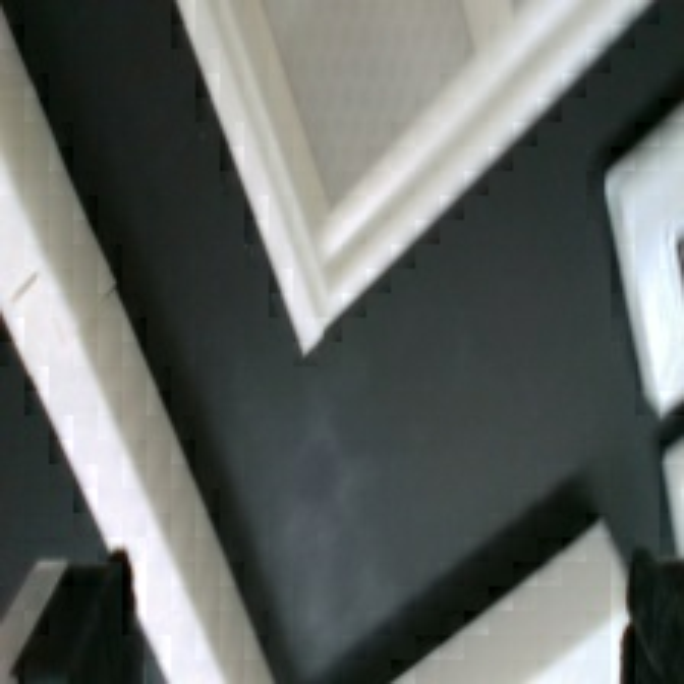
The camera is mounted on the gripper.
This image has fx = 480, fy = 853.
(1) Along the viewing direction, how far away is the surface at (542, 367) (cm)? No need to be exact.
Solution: 20 cm
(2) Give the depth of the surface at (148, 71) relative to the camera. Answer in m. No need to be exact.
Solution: 0.18 m
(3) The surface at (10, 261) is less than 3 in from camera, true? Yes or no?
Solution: no
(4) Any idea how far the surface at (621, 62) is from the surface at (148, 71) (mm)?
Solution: 174 mm
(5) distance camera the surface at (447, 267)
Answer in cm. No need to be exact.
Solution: 19 cm
